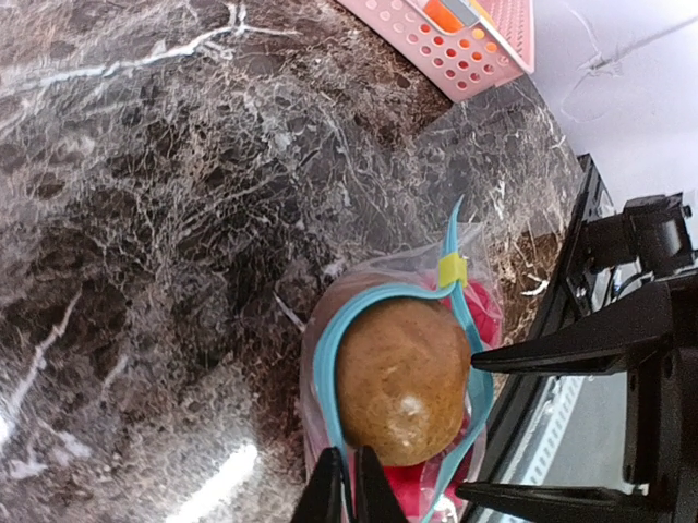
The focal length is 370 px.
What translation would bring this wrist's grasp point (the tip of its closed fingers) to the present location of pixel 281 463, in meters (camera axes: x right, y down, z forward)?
(-0.032, 0.048, 0.078)

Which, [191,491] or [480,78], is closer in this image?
[191,491]

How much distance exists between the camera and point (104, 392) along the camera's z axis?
13.5cm

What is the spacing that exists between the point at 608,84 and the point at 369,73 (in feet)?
1.463

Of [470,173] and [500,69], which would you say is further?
[470,173]

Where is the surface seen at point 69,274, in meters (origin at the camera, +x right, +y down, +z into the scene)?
(-0.121, 0.005, 0.137)

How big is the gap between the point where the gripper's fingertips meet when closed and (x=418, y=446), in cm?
2.0

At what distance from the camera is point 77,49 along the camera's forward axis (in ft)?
0.491

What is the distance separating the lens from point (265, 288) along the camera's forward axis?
186 mm

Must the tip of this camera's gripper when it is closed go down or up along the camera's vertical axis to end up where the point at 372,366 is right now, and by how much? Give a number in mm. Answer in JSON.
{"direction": "up", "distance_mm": 27}

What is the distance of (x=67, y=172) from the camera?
5.60 inches

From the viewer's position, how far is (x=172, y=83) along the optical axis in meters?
0.178

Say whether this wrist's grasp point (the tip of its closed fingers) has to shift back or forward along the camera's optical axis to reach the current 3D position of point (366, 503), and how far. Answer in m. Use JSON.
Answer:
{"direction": "back", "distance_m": 0.028}

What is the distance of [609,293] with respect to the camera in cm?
42.3

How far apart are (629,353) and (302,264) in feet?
0.525

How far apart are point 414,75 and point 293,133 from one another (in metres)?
0.145

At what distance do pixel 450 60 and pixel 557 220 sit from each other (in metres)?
0.228

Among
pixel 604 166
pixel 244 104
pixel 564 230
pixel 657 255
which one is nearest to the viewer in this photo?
pixel 244 104

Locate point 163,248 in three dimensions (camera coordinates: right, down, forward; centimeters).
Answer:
(-8.3, -0.7, 16.3)

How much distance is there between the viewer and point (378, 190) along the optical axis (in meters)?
0.240

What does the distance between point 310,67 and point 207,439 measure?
23.3 centimetres

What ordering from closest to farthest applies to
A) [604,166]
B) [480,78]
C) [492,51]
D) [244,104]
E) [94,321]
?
[94,321]
[244,104]
[492,51]
[480,78]
[604,166]

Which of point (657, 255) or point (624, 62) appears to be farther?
point (624, 62)

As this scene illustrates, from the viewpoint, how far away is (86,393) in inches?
5.15

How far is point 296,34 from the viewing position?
231mm

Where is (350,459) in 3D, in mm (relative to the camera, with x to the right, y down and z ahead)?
(3, 53, 92)

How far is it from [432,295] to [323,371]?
53 millimetres
